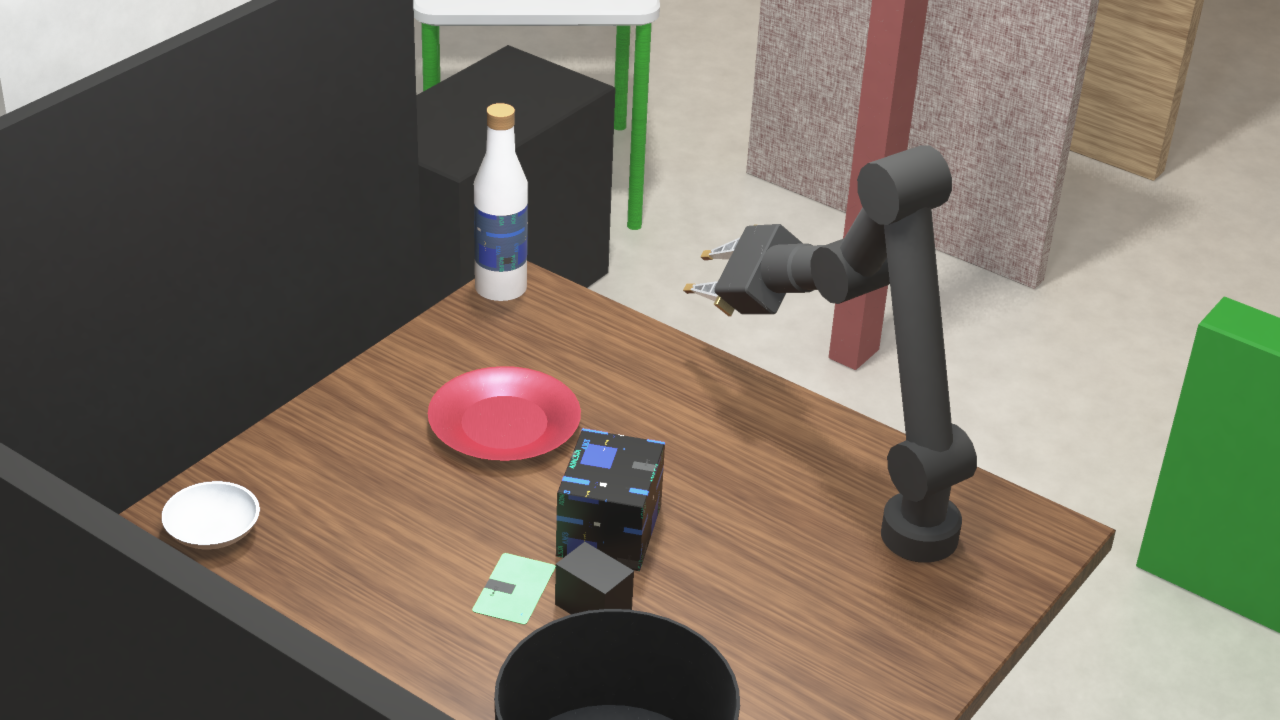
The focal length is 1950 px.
how wide is the bottle, more than 0.032 m? True or false? -> True.
In this image, is the plate at pixel x=504, y=413 narrower than 0.1 m? True or false? -> False.
Would a 0.04 m slot accommodate the bowl at pixel x=210, y=515 widthwise? True or false? -> False.
Which is farther away in this picture, the bottle or the box at pixel x=610, y=496? -> The bottle.
Report the depth value at the plate at pixel x=504, y=413. Report lengths in m. -> 2.05 m.
